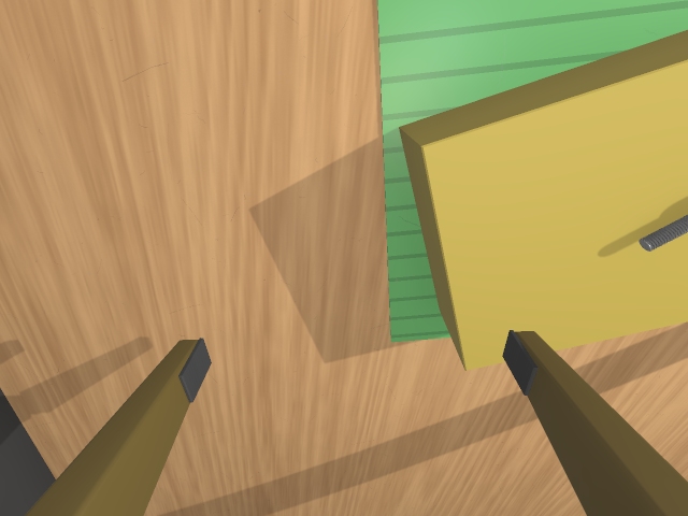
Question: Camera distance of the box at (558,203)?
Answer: 7 inches

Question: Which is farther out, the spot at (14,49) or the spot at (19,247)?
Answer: the spot at (19,247)

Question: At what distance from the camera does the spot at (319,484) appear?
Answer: 17 inches

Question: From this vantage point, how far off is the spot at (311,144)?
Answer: 9 inches

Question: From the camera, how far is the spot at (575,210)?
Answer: 7 inches

